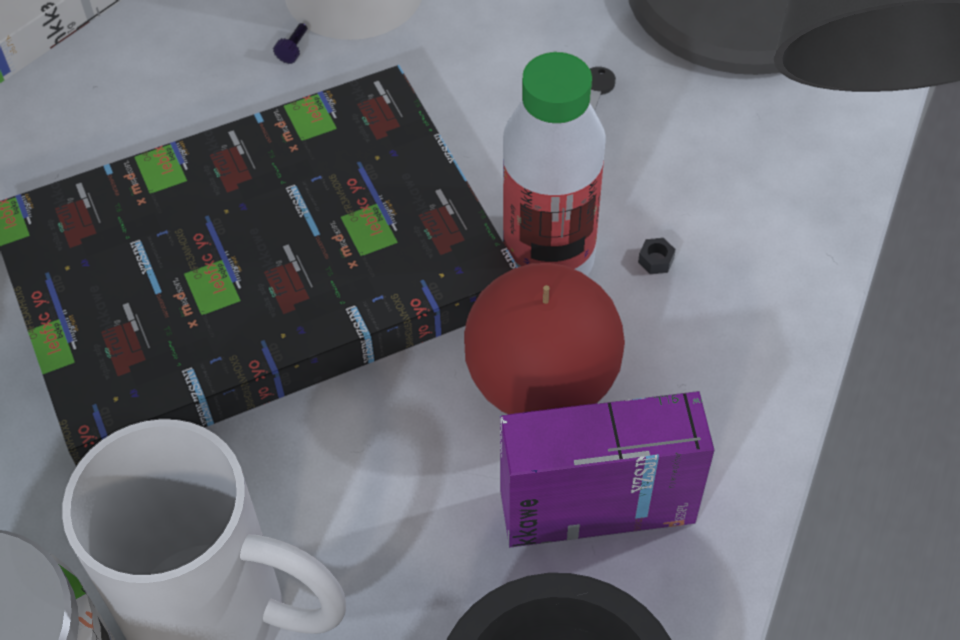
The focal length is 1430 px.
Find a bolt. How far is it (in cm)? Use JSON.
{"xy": [289, 45], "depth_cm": 78.8}
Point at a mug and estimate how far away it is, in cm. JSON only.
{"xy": [170, 521], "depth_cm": 60.8}
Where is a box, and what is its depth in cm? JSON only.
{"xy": [603, 468], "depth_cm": 58.3}
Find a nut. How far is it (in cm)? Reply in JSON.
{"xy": [656, 248], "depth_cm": 72.0}
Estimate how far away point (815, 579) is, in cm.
156.0
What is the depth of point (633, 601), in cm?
56.9
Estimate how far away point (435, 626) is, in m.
0.615
